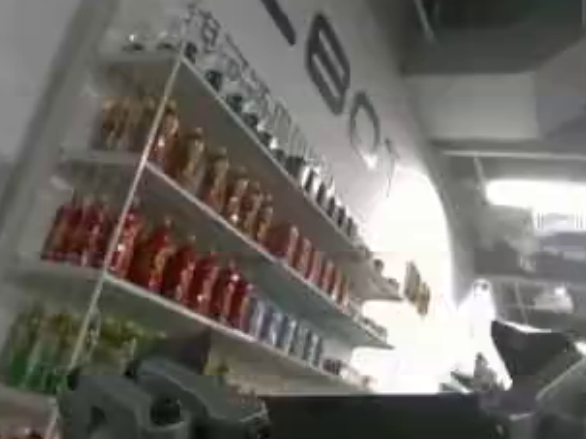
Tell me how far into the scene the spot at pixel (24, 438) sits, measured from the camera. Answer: 65.7 in.
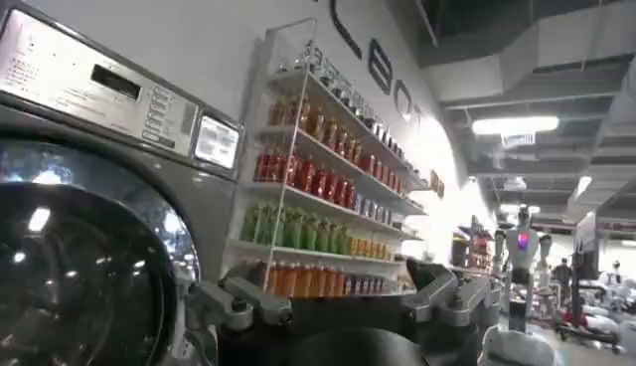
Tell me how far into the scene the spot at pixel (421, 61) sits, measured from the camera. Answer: 182.0 in.
